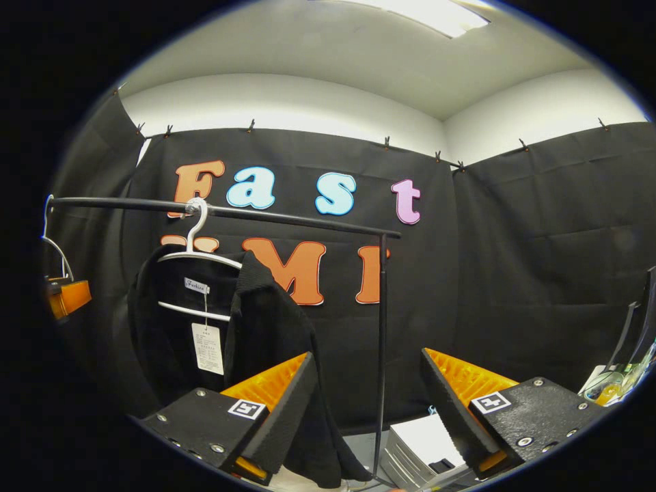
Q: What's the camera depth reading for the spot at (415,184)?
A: about 49.4 inches
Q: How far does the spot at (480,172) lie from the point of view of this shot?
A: about 47.5 inches
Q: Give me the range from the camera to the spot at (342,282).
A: about 40.6 inches
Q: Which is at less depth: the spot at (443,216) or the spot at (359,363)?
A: the spot at (359,363)
